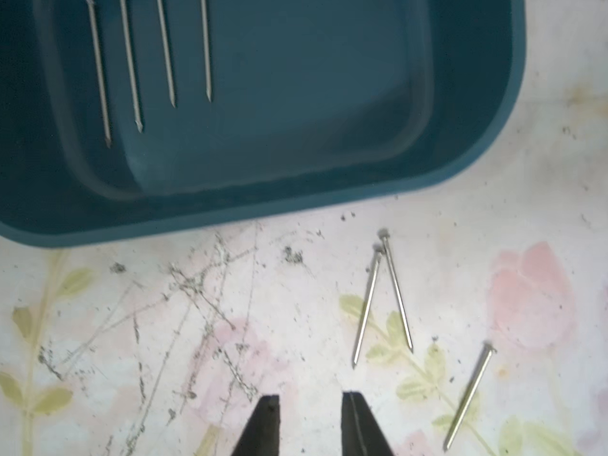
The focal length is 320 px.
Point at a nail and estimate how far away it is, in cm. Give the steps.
Position in the image: (487, 352)
Endpoints: (449, 448), (490, 344)
Apparent size = √((490 - 449)² + (448 - 344)²) = 112 px
True size ≈ 7.1 cm
Distance from the camera = focal length × true size / apparent size = 320 × 7.1 / 112 = 20.3 cm
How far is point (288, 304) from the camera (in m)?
0.21
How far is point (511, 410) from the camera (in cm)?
21.2
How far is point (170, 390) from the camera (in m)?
0.21
